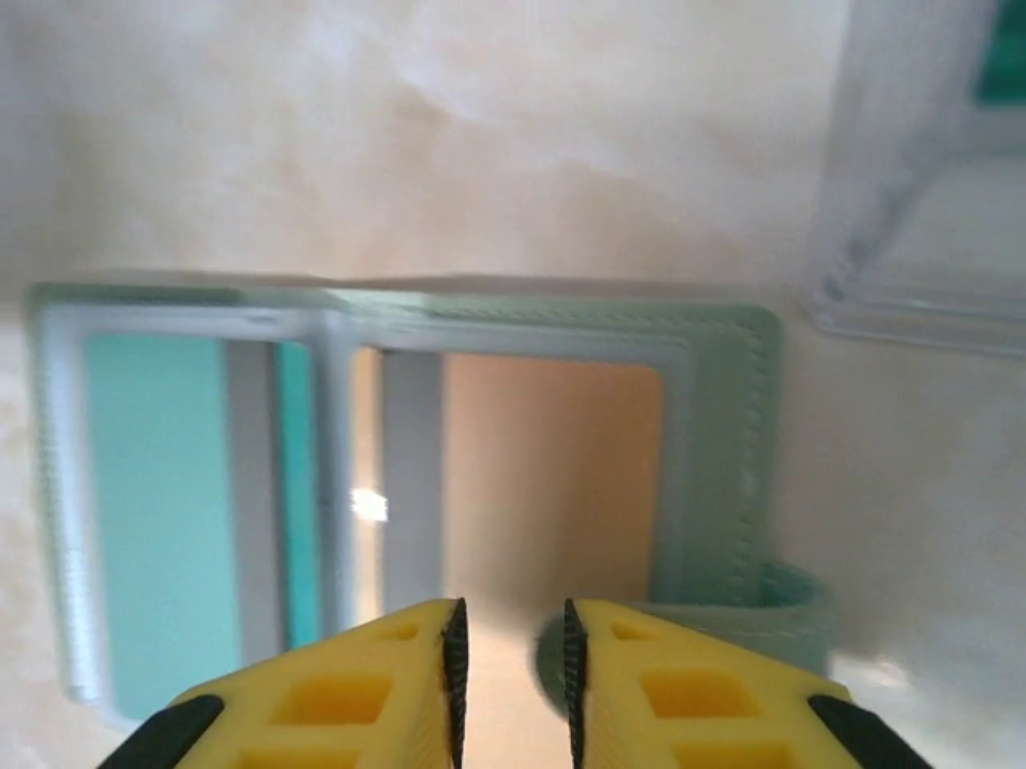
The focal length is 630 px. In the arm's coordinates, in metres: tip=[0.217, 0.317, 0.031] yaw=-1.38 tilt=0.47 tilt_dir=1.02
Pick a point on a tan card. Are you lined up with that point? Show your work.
Tan card: at (553, 481)
Where the gripper would land: (555, 574)
Error right in the picture ≈ 0.000 m
Error up in the picture ≈ 0.016 m
Picture right, in the arm's axes = (cos(yaw), sin(yaw)) = (cos(-1.38), sin(-1.38)) = (0.190, -0.982)
Picture up, in the arm's axes = (-sin(yaw), cos(yaw)) = (0.982, 0.190)
Move = error right × picture right + error up × picture up = 0.000 × (0.190, -0.982) + 0.016 × (0.982, 0.190) = (0.016, 0.003) m
Target = tip + move = (0.217, 0.317) + (0.016, 0.003) = (0.233, 0.320) m
Length of the move = √(0.016² + 0.003²) = 0.016 m
Lined up (within 0.02 m)? 0.016 < 0.02, so yes
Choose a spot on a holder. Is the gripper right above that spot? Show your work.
Holder: at (714, 465)
Where the gripper would land: (555, 574)
Error right in the picture ≈ 0.027 m
Error up in the picture ≈ 0.021 m
Picture right, in the arm's axes = (cos(yaw), sin(yaw)) = (cos(-1.38), sin(-1.38)) = (0.190, -0.982)
Picture up, in the arm's axes = (-sin(yaw), cos(yaw)) = (0.982, 0.190)
Move = error right × picture right + error up × picture up = 0.027 × (0.190, -0.982) + 0.021 × (0.982, 0.190) = (0.026, -0.023) m
Target = tip + move = (0.217, 0.317) + (0.026, -0.023) = (0.243, 0.294) m
Length of the move = √(0.026² + (-0.023)²) = 0.035 m
Lined up (within 0.02 m)? 0.035 ≥ 0.02, so no
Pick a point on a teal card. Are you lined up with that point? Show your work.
Teal card: at (153, 497)
Where the gripper would land: (555, 574)
Error right in the picture ≈ -0.093 m
Error up in the picture ≈ 0.005 m
Picture right, in the arm's axes = (cos(yaw), sin(yaw)) = (cos(-1.38), sin(-1.38)) = (0.190, -0.982)
Picture up, in the arm's axes = (-sin(yaw), cos(yaw)) = (0.982, 0.190)
Move = error right × picture right + error up × picture up = -0.093 × (0.190, -0.982) + 0.005 × (0.982, 0.190) = (-0.013, 0.092) m
Target = tip + move = (0.217, 0.317) + (-0.013, 0.092) = (0.204, 0.409) m
Length of the move = √((-0.013)² + 0.092²) = 0.093 m
Lined up (within 0.02 m)? 0.093 ≥ 0.02, so no
